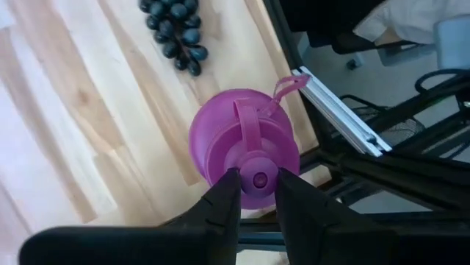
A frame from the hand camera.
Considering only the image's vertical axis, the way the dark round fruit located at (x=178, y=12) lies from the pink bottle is up.
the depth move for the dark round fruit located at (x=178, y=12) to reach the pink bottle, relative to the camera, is closer
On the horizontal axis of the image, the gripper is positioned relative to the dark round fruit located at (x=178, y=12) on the right.
